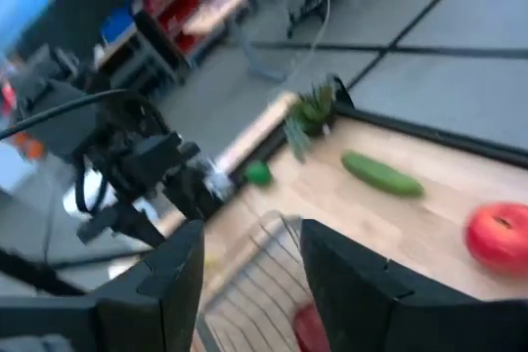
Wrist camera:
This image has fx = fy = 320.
Report the distance the red apple at pixel <499, 231> lies ahead of the fingertips along the gripper's heading. (Unit: centimetres) Roughly is fine. Leave out the unit.

20

Gripper-to-red apple at pixel <499, 231> alignment offset, please. (Unit: centimetres) Roughly is fine. Leave out the unit. Positive means left and down.

[-29, 12]

